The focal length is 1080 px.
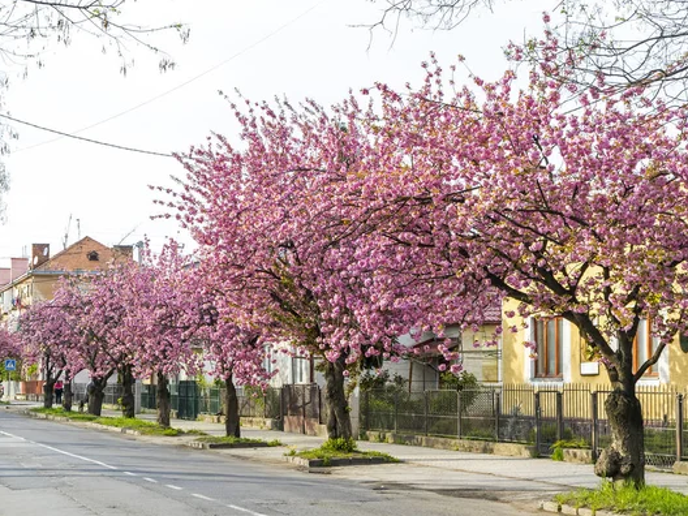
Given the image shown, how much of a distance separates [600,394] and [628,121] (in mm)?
12324

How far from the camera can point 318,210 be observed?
16.7m

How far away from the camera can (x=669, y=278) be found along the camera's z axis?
13955 mm

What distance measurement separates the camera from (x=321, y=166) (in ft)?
75.1

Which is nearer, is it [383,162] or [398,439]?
[383,162]

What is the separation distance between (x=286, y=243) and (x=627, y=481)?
30.2 ft

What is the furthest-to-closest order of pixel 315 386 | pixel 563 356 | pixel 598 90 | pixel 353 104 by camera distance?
pixel 315 386, pixel 563 356, pixel 353 104, pixel 598 90

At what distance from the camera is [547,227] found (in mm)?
15075

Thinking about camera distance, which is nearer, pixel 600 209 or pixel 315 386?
pixel 600 209

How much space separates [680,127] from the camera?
1045 centimetres

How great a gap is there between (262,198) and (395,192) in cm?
718

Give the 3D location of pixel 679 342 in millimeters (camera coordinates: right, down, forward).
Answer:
(7645, 1915, 24622)

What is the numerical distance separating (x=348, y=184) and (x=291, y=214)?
4.23 metres

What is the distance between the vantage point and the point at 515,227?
15.1m

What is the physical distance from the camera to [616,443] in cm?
1519

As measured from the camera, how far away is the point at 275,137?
82.7 ft

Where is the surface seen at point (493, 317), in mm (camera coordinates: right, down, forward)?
(5323, 2115, 38491)

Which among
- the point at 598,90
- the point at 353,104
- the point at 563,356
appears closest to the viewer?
the point at 598,90

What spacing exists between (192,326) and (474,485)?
544 inches

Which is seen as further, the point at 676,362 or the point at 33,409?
the point at 33,409

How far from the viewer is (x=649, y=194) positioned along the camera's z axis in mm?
13953

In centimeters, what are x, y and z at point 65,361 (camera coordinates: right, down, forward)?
(-1383, 515, 5343)

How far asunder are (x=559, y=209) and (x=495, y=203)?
1.11m
